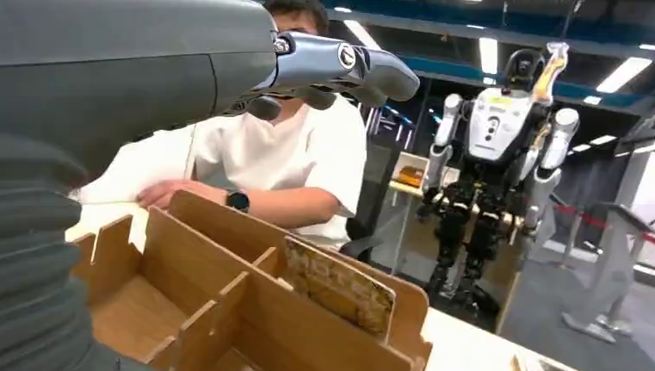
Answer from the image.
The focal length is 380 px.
(1) closest to cam between the wooden box at pixel (217,299) and the spot at (148,308)?
Solution: The wooden box at pixel (217,299), I think.
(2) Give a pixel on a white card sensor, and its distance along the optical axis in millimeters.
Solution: I can't find the white card sensor in this picture.
(3) The spot at (437,166) vs the spot at (175,220): how much deeper into the scene is the first?
Solution: Approximately 1889 mm.
